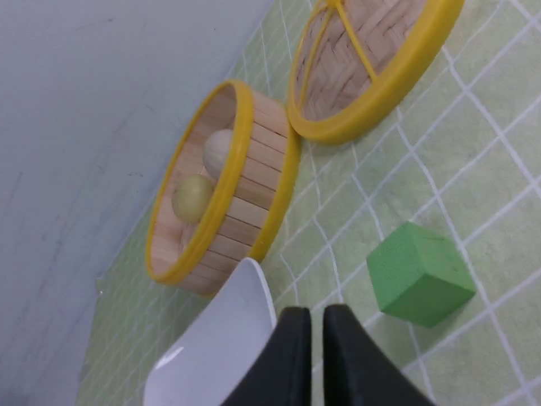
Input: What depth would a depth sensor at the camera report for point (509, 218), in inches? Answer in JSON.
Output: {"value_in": 9.6}
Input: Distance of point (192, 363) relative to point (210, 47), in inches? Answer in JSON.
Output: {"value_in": 17.7}
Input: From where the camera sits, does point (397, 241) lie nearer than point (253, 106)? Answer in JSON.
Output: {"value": true}
